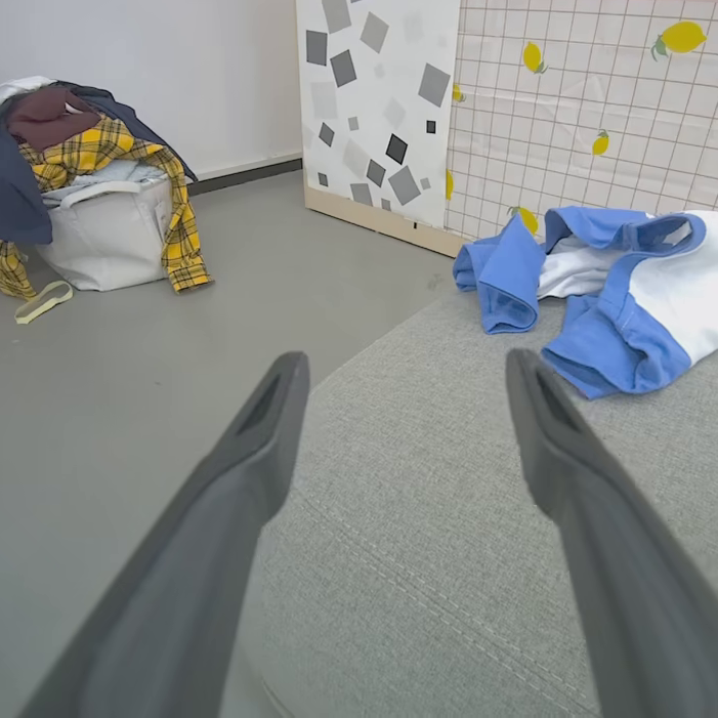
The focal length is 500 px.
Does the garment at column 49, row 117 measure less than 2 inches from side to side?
no

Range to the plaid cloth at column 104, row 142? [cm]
101.9

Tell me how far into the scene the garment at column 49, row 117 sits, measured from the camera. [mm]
970

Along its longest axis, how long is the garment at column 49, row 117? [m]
0.149

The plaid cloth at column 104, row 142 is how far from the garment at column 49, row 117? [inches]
4.2

